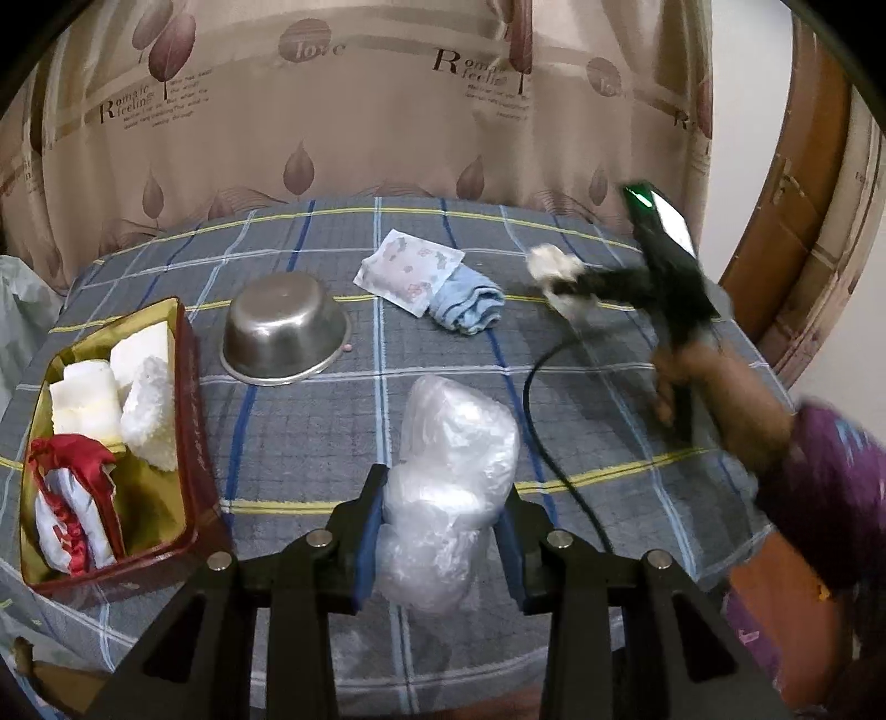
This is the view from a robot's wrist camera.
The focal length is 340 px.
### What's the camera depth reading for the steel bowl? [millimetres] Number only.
243

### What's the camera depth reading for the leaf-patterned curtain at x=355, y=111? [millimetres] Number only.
377

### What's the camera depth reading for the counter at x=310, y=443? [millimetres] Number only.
217

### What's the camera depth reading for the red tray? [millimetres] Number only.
175

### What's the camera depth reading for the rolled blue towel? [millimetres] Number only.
296

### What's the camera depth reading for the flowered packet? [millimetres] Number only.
322

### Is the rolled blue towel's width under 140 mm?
Yes

